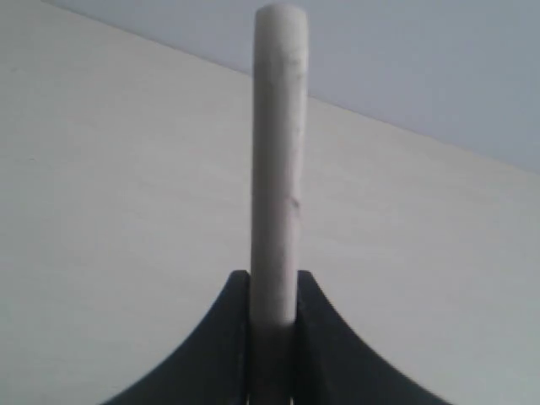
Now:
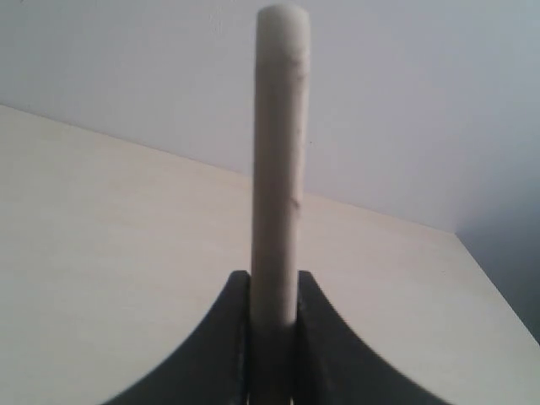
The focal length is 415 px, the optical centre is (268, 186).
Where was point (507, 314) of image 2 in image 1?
out of view
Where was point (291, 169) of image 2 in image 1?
moved
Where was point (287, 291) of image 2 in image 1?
moved
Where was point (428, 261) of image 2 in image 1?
out of view
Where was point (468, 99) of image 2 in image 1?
out of view
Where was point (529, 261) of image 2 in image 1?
out of view
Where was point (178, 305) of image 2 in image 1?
[427, 305]
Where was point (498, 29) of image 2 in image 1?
out of view
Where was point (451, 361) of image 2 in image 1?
out of view
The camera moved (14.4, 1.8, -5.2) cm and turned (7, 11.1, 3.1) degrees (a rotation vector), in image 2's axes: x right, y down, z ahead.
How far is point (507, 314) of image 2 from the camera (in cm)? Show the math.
Match in image 1: out of view, so can't triangulate
Depth ~ 59.8 cm
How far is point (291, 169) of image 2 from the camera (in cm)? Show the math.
Match in image 1: it moved, so can't triangulate
Depth ~ 8.1 cm
